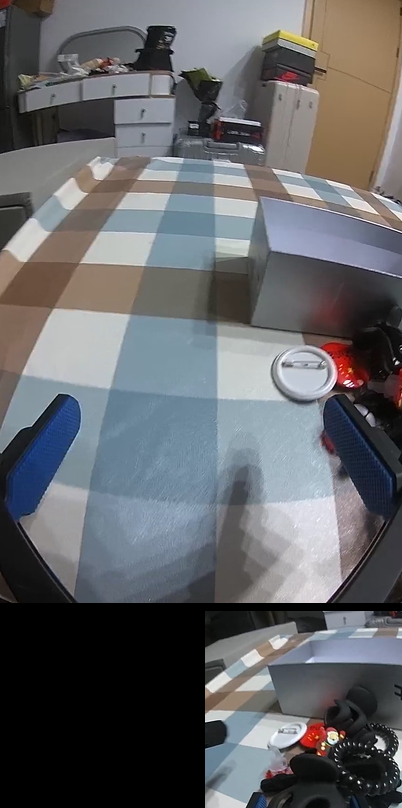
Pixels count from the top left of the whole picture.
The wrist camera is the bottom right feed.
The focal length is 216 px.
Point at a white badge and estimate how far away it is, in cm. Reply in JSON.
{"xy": [287, 735], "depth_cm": 21.4}
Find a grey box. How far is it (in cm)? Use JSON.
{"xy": [314, 683], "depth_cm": 20.5}
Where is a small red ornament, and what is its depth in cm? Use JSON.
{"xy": [324, 739], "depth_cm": 15.7}
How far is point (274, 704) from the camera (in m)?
0.286
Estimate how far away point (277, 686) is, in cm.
23.1
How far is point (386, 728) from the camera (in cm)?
18.5
